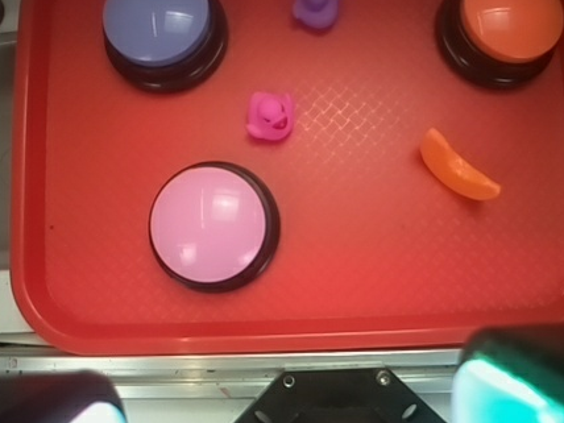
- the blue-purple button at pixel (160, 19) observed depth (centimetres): 29.0
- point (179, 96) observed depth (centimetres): 31.7
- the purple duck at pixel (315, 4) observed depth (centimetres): 31.0
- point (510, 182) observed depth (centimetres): 30.8
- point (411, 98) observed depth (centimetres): 31.6
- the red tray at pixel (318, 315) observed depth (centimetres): 29.6
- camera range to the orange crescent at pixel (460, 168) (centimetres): 28.7
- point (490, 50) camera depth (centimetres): 28.8
